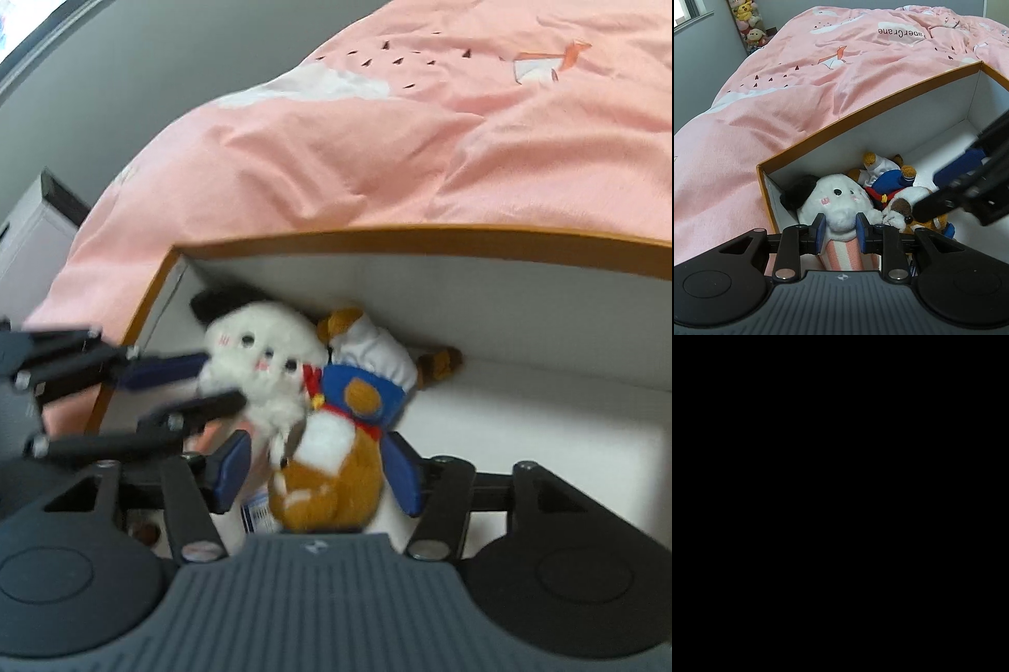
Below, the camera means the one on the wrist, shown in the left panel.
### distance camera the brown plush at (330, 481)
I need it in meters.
0.159m.

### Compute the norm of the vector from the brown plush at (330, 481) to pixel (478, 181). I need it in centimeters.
19.8cm.

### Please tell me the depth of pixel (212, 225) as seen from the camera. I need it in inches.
9.6in.

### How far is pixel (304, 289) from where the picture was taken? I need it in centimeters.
19.5cm.

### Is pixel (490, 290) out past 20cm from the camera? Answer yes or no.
No.

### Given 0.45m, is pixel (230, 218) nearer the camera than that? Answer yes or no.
Yes.

